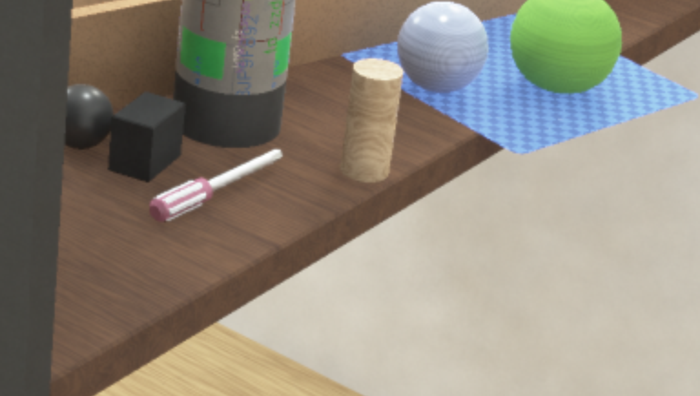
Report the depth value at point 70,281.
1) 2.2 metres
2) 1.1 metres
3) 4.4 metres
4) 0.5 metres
2
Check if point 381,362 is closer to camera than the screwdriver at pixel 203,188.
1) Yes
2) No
2
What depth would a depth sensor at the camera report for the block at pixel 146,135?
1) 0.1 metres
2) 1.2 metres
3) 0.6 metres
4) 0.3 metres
2
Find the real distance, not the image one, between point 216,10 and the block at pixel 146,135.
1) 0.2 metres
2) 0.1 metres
2
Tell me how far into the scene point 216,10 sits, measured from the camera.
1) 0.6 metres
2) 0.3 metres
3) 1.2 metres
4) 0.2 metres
3
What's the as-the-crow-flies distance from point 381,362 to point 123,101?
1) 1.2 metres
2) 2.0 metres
1
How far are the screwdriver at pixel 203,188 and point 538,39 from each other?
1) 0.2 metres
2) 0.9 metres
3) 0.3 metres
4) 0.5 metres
3
